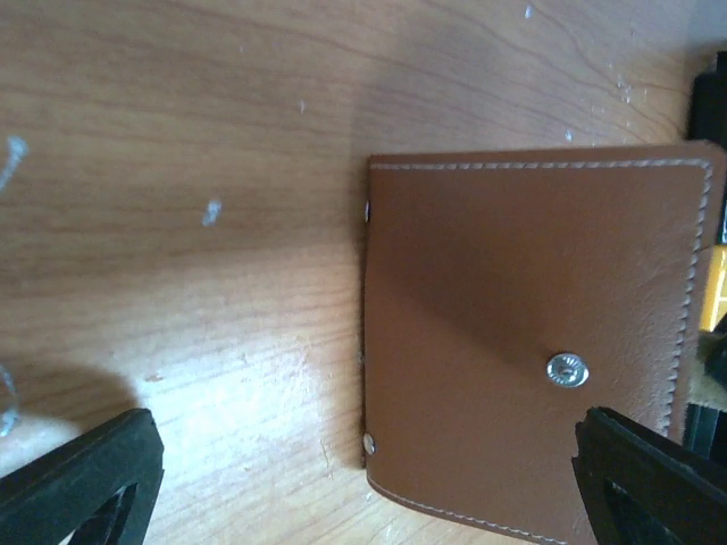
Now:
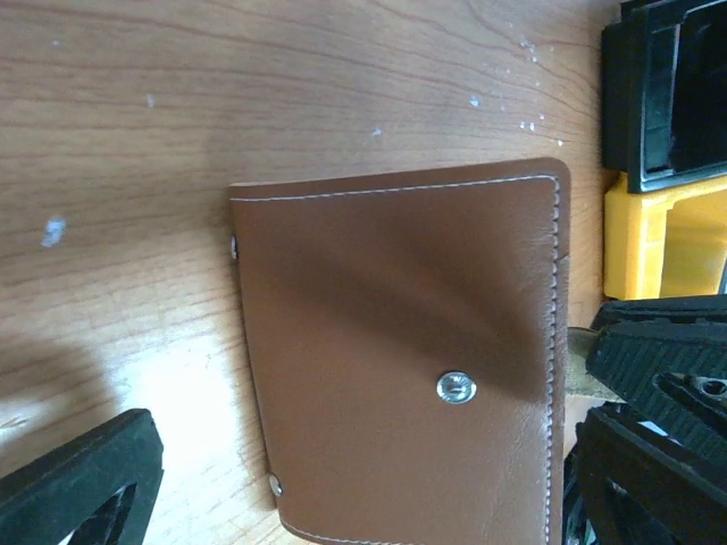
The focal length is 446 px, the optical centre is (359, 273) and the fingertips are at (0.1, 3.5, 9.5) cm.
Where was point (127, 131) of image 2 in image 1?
[282, 130]
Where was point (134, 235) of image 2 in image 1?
[272, 224]
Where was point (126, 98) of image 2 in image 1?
[285, 102]
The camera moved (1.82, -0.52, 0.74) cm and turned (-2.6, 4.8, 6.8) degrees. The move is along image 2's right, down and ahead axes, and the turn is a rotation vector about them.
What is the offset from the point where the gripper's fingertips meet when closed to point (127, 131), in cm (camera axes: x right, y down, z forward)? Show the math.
Same point in image 1: (282, 130)
Lens distortion: small
With the camera's turn undone = (282, 130) rotated by (2.6, -4.8, -6.8) degrees = (223, 117)
Disparity in x = 223 − 127 = 96 px
Pixels from centre = 223 − 359 = -136 px
Depth = (focal length × move right − pixels from centre × move ahead) / disparity = (446 × 1.82 − (-136) × 0.74) / 96 = (811.72 − (-100.64)) / 96 = 912.36 / 96 = 9.5 cm
Right of the camera = (x − centre x) × depth / focal length = (127 − 359) × 9.5 / 446 = -4.9 cm
Down from the camera = (y − centre y) × depth / focal length = (131 − 273) × 9.5 / 446 = -3.0 cm
From the fingertips = (right, down, depth) − fingertips = (-4.9, -3.0, 9.5) − (0.1, 3.5, 9.5) = (-5.0, -6.5, 0.0) cm
Between the fingers? no
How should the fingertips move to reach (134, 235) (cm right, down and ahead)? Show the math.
Same point in image 1: (272, 224)
Lens distortion: small
With the camera's turn undone = (272, 224) rotated by (2.6, -4.8, -6.8) degrees = (225, 215)
Disparity in x = 225 − 134 = 91 px
Pixels from centre = 225 − 359 = -134 px
Depth = (focal length × move right − pixels from centre × move ahead) / disparity = (446 × 1.82 − (-134) × 0.74) / 91 = (811.72 − (-99.16)) / 91 = 910.88 / 91 = 10.0 cm
Right of the camera = (x − centre x) × depth / focal length = (134 − 359) × 10.0 / 446 = -5.0 cm
Down from the camera = (y − centre y) × depth / focal length = (235 − 273) × 10.0 / 446 = -0.9 cm
From the fingertips = (right, down, depth) − fingertips = (-5.0, -0.9, 10.0) − (0.1, 3.5, 9.5) = (-5.1, -4.4, 0.5) cm
Between the fingers? no
